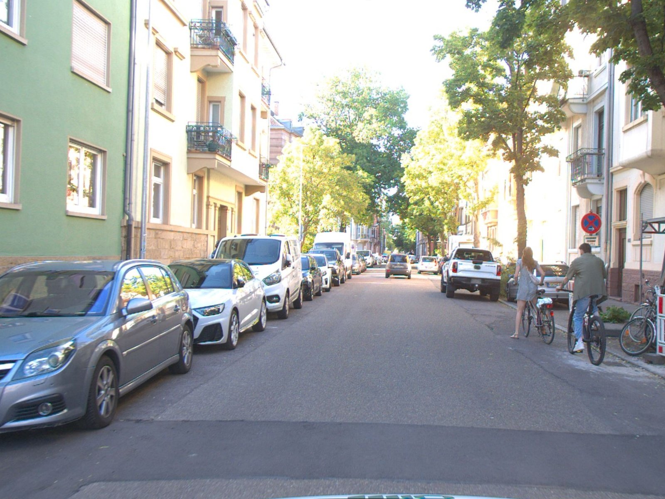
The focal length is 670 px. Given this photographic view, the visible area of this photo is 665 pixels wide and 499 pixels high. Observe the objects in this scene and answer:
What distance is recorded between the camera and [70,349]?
18.4 feet

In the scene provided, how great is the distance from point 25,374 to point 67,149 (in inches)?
407

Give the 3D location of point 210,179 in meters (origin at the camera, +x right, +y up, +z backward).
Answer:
(-4.55, 2.51, -25.44)

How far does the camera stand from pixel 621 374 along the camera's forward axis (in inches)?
366

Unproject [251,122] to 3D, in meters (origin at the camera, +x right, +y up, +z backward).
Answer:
(-3.40, 5.08, -28.46)

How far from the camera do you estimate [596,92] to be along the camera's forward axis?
2610 centimetres

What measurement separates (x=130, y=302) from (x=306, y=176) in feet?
155

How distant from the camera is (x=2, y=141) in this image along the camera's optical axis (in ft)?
42.6

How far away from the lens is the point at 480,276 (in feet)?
78.3

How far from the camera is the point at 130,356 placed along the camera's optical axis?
21.6ft

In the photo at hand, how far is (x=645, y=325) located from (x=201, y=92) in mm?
18219

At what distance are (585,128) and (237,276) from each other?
20.6 metres

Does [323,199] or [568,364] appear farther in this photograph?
[323,199]

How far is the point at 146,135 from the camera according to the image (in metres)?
18.6

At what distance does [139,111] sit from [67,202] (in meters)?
4.65

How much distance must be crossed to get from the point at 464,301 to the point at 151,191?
1068 centimetres

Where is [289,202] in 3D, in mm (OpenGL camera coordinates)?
(-3588, 3772, -56607)

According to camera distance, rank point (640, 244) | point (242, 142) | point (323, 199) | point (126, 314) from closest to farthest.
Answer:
point (126, 314), point (640, 244), point (242, 142), point (323, 199)

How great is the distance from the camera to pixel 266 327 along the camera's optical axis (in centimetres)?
1352

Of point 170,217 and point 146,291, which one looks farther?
point 170,217

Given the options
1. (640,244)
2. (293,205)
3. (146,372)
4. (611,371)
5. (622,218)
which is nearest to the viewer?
(146,372)

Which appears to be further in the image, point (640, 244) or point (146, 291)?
point (640, 244)

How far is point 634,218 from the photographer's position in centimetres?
2181
